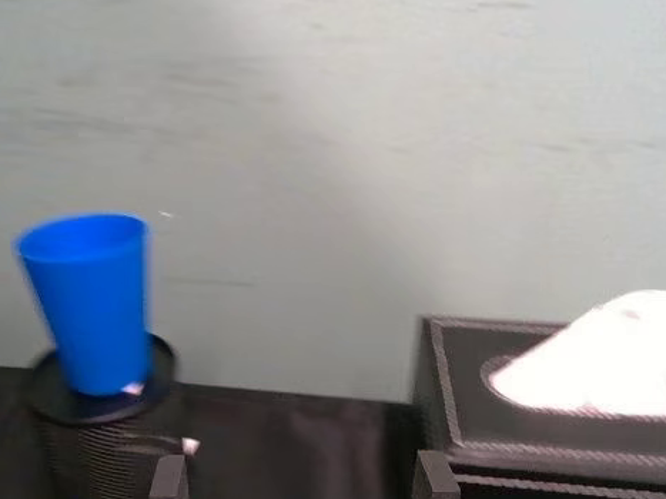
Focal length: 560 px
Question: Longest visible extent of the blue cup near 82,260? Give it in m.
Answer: Approximately 0.093 m.

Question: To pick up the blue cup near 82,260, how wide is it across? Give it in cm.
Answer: It measures about 4.8 cm.

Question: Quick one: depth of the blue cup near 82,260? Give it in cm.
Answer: It's roughly 24.6 cm from the lens.

